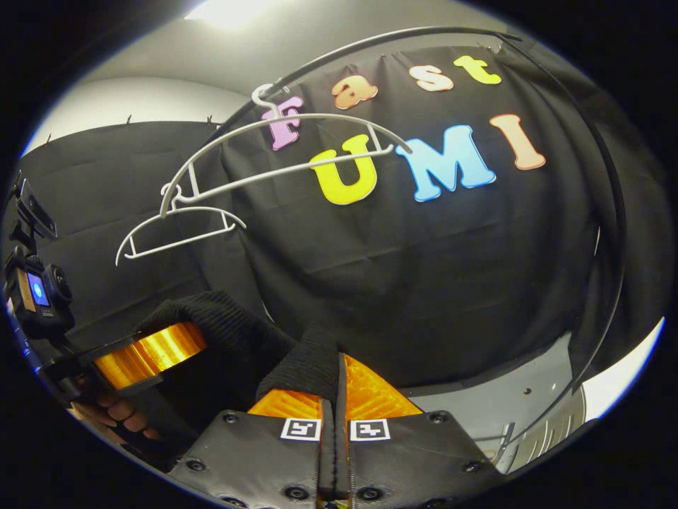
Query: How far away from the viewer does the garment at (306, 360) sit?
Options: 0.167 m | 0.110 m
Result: 0.110 m
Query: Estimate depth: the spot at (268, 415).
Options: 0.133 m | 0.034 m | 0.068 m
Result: 0.068 m
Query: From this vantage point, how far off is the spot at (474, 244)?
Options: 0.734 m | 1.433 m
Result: 0.734 m
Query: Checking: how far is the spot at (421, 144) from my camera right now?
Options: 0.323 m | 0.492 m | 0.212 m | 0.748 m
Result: 0.748 m
